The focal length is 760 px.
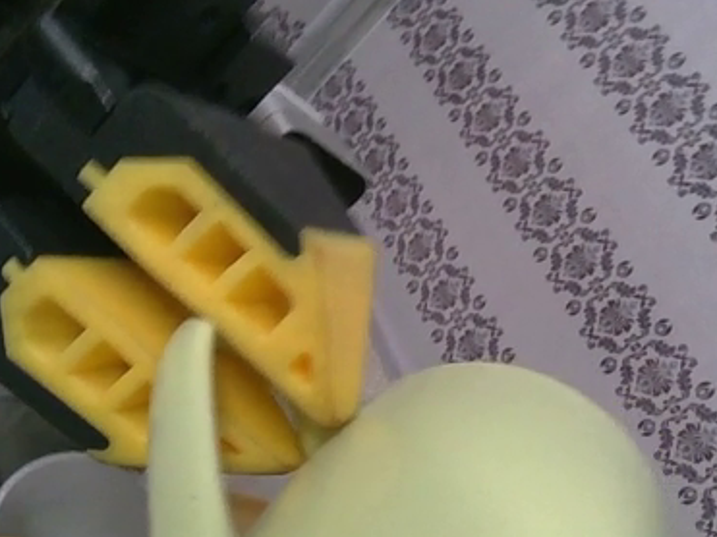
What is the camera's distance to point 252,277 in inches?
5.53

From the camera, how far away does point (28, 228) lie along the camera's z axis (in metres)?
0.146

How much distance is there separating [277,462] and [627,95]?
0.590 metres

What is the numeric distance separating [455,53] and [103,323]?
2.274 feet

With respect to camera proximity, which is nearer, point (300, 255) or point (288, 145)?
point (300, 255)

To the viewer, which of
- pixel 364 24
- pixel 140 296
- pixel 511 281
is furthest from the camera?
pixel 364 24

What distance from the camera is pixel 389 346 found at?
2.537 feet

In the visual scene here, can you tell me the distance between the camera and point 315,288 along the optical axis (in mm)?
138

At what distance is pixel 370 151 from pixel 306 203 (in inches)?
27.58

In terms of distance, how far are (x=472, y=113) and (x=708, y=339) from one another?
1.048 feet

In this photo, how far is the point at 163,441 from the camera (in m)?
0.116

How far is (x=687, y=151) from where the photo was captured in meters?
0.607

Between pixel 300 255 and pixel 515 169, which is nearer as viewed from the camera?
pixel 300 255

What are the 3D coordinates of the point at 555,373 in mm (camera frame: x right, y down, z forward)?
(173, 92, 653)

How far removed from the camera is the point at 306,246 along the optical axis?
0.136 metres

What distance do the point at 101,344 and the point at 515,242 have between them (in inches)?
23.18

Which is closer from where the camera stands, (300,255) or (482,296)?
(300,255)

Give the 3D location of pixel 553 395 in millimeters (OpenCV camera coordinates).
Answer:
(40, 26, 151)

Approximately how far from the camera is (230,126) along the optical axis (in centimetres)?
14.7

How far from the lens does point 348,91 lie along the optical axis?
2.867 ft

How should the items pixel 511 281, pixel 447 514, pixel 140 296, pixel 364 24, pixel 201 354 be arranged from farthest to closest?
pixel 364 24, pixel 511 281, pixel 140 296, pixel 201 354, pixel 447 514

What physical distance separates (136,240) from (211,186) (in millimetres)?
17

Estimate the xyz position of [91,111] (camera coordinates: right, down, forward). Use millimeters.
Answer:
(-46, -27, 135)
